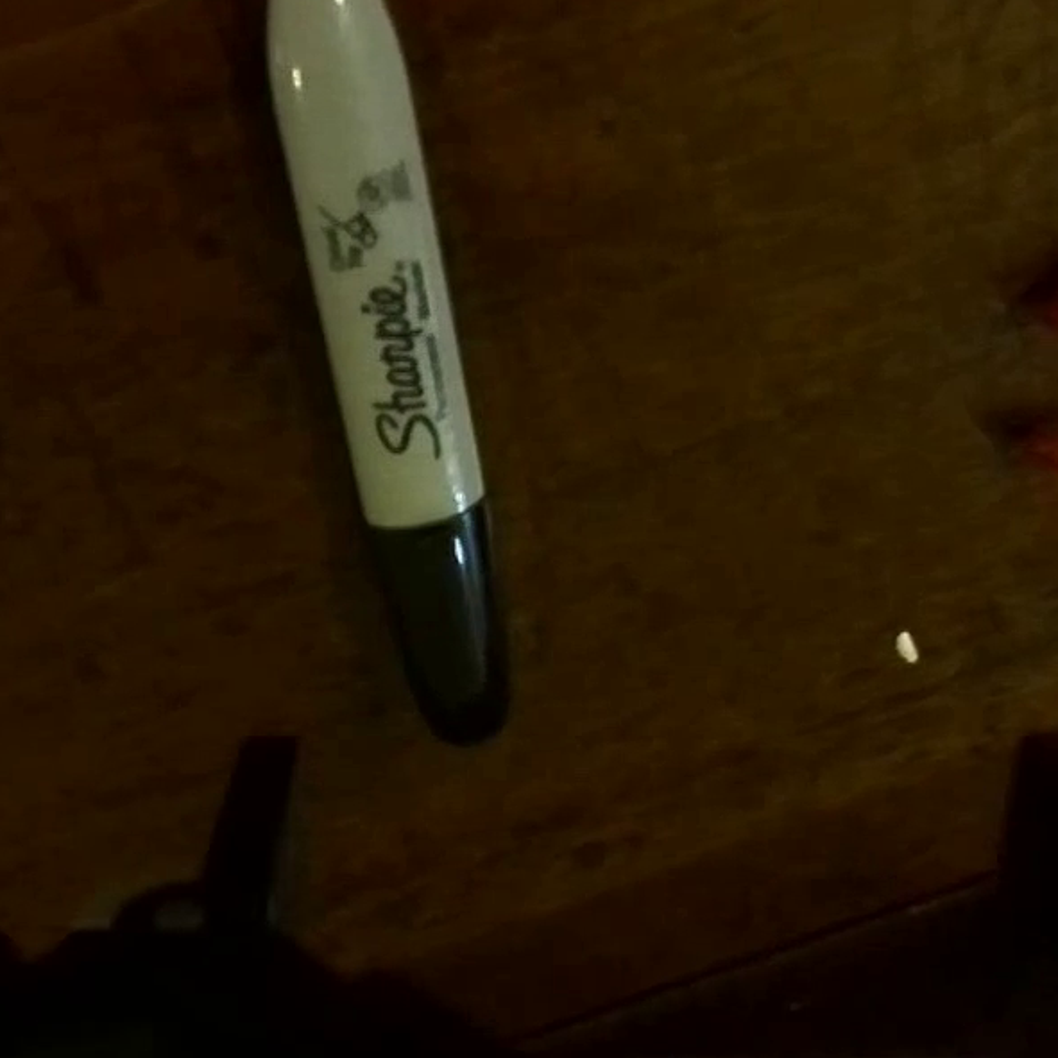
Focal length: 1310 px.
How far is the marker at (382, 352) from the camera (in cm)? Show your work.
Physical size ≈ 2.1 cm
Edges: (331, 363), (459, 337)
Size in pixels = √((459 − 331)² + (363 − 337)²) = 131 px
Depth = focal length × physical size ÷ size in pixels = 1310 × 2.1 ÷ 131 = 21.0 cm
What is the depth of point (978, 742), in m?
0.290
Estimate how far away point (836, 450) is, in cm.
24.4
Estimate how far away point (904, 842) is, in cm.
30.4
